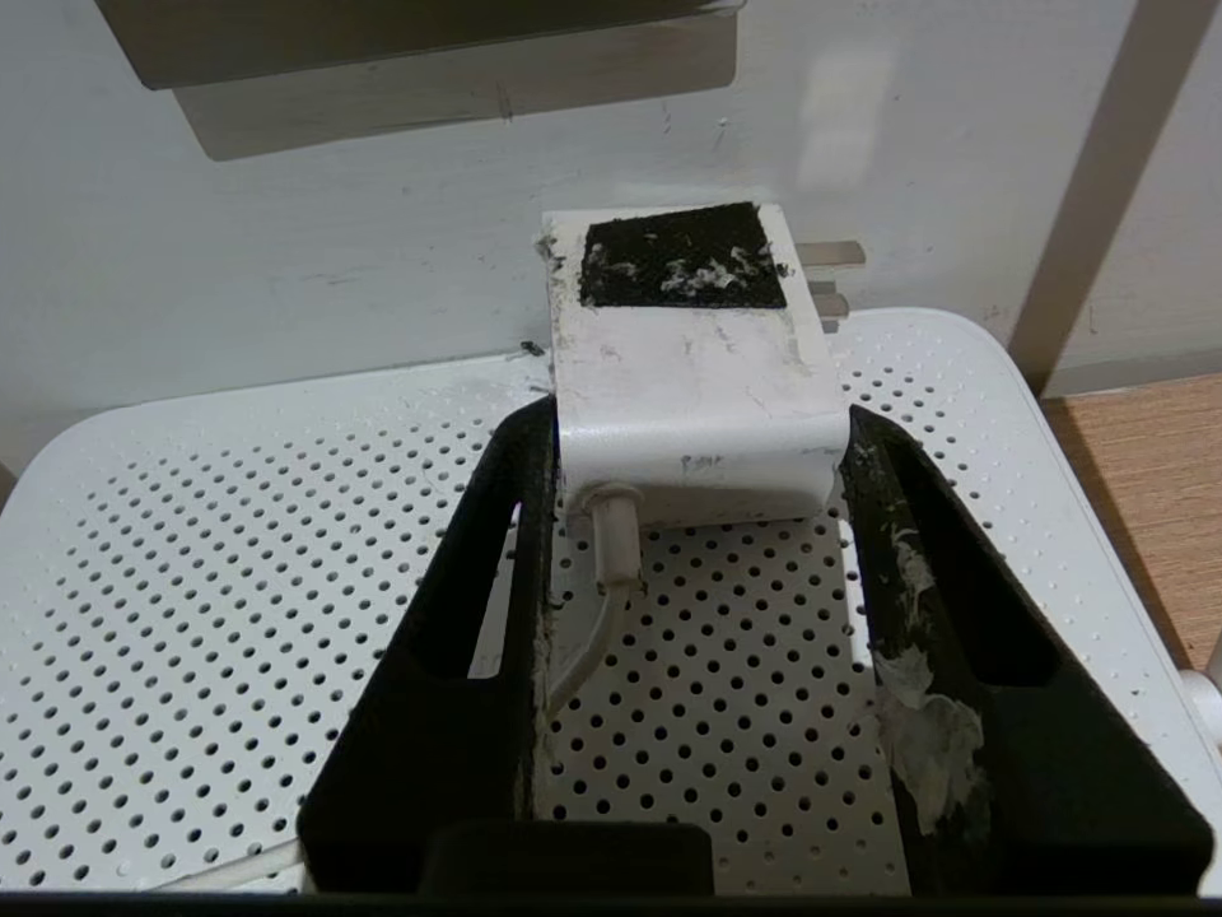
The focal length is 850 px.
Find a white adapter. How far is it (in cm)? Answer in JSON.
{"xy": [649, 437], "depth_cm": 13.4}
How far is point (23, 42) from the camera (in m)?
0.123
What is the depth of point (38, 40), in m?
0.123
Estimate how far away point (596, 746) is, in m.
0.138
